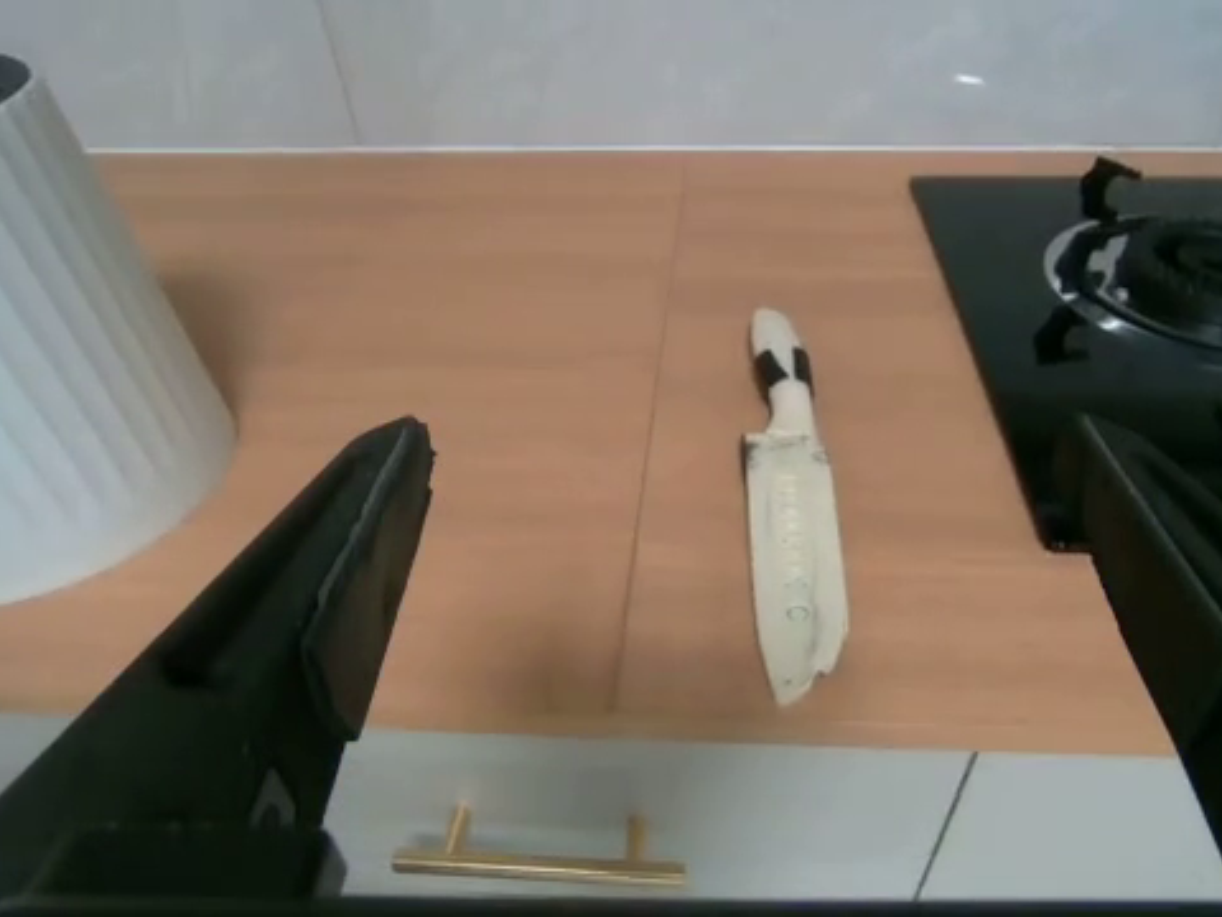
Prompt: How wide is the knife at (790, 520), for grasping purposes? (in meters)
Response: 0.042 m or so.

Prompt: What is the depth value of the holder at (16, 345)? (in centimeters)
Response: The holder at (16, 345) sits about 32.5 cm away.

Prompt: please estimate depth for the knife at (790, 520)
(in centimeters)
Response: The knife at (790, 520) sits about 38.8 cm away.

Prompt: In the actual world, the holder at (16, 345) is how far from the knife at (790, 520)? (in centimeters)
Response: Roughly 32.7 cm.

